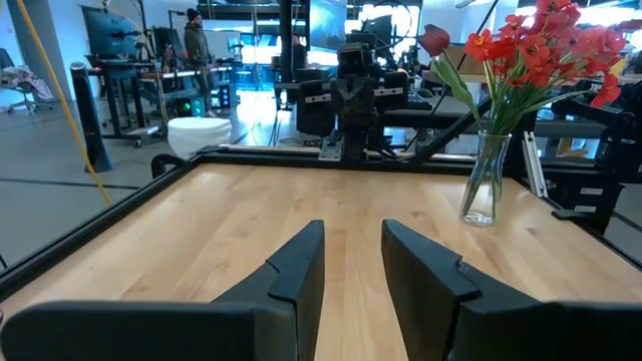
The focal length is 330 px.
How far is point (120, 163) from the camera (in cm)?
341.7
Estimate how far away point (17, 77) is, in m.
4.360
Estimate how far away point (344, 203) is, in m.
0.586
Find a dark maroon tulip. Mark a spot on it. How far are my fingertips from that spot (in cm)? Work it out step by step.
Where the fingertips would meet: at (353, 240), depth ≈ 11.0 cm
Dark maroon tulip: at (435, 39), depth ≈ 50.1 cm
Ahead = object depth - fingertip depth = 50.1 - 11.0 = 39.1 cm
Right of the fingertips ≈ 16.4 cm
Down from the fingertips ≈ -24.3 cm
Distance = √(ahead² + right² + down²) = √(39.1² + 16.4² + (-24.3)²) = 48.9 cm
